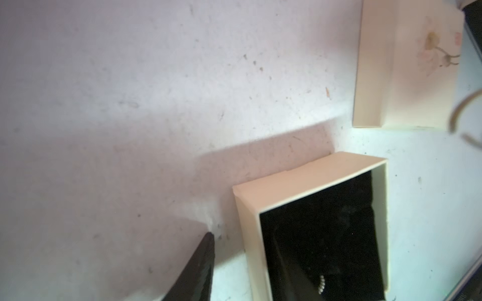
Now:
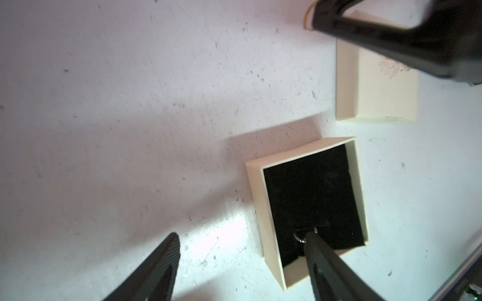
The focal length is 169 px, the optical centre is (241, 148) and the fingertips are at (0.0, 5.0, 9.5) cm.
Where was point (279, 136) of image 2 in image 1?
[280, 149]
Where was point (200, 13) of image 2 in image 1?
out of view
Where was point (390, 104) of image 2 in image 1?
[423, 111]
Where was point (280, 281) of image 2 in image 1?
out of view
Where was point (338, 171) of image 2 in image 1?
[358, 206]
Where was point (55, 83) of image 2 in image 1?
out of view
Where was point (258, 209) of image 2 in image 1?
[249, 255]
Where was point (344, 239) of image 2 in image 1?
[358, 291]
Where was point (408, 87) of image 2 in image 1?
[445, 87]
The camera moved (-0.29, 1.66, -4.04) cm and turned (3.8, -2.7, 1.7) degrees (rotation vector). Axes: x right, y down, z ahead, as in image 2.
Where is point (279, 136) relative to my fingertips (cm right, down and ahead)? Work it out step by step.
In image 1: (280, 149)
Lens distortion: small
Corrected for the turn = (280, 149) rotated by (-3.8, 2.7, -1.7) degrees = (289, 159)
Parallax in y = 159 - 136 = 23 px
Pixels from centre = 159 - 148 = 11 px
Depth = (focal length * move down - pixels from centre * move ahead) / parallax = (169 * 1.66 - 11 * (-4.04)) / 23 = (280.54 - (-44.44)) / 23 = 324.98 / 23 = 14.1 cm
Right of the camera = (x - centre x) * depth / focal length = (279 - 241) * 14.1 / 169 = 3.2 cm
Down from the camera = (y - centre y) * depth / focal length = (136 - 148) * 14.1 / 169 = -1.0 cm
From the fingertips = (right, down, depth) - fingertips = (3.2, -1.0, 14.1) - (0.0, 5.0, 9.5) = (3.2, -6.0, 4.6) cm
Between the fingers? no
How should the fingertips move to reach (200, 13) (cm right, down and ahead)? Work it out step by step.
In image 1: out of view, so can't triangulate
Depth: about 12.0 cm
Right of the camera: about -2.9 cm
Down from the camera: about -9.0 cm
From the fingertips = (right, down, depth) - fingertips = (-2.9, -9.0, 12.0) - (0.0, 5.0, 9.5) = (-2.9, -14.0, 2.5) cm
Between the fingers? no
